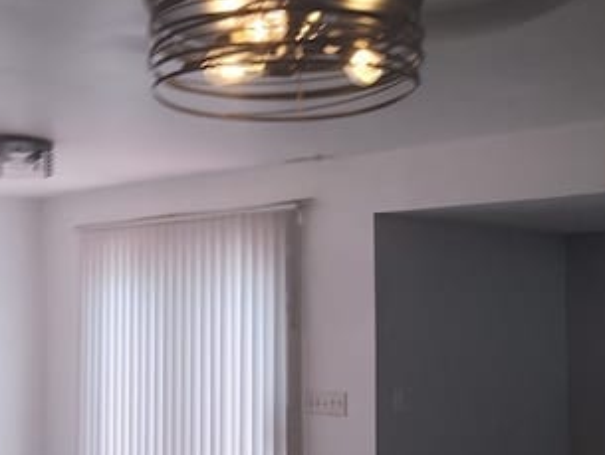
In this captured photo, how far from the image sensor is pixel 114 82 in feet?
10.6

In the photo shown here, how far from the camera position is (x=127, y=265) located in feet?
19.4

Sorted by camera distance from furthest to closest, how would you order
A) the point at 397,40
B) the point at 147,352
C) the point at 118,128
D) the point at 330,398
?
the point at 147,352 → the point at 330,398 → the point at 118,128 → the point at 397,40

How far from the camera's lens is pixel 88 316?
614 centimetres

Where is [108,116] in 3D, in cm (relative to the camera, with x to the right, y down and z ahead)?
(-77, -44, 378)

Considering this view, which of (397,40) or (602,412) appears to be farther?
(602,412)

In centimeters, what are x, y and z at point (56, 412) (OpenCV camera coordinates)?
(-168, 126, 639)

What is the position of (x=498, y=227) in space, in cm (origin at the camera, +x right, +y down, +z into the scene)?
(113, 0, 559)

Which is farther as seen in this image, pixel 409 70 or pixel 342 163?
pixel 342 163

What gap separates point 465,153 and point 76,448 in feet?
10.9

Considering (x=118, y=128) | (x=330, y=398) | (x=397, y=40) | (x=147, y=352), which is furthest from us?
(x=147, y=352)

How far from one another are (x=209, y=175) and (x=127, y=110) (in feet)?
5.81

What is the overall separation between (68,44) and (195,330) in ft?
9.61

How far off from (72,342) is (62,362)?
18cm

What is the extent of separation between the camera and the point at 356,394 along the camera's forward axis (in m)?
4.77

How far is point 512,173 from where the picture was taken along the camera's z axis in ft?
14.1

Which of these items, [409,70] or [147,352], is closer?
[409,70]

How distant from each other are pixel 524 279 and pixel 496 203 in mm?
1659

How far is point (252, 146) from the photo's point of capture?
4480 millimetres

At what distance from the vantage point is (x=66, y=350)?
6.33m

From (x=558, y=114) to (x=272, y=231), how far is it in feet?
5.86

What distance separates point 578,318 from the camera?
6292 mm

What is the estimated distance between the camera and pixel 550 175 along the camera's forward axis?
4174 millimetres
